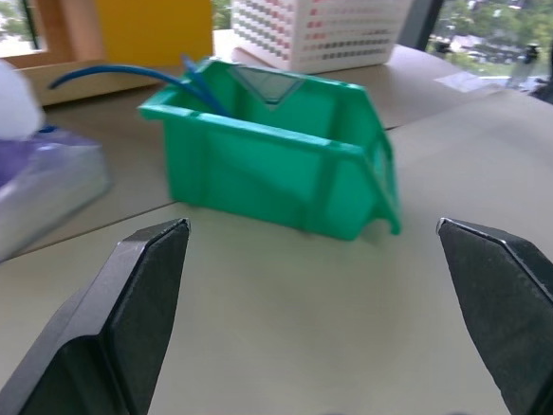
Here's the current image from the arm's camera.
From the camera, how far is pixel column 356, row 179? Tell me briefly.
Pixel column 356, row 179 sits about 246 mm away.
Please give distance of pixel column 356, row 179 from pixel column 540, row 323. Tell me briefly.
Roughly 186 mm.
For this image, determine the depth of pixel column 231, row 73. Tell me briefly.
Depth: 333 mm.
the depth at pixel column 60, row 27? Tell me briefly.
Estimated at 439 mm.
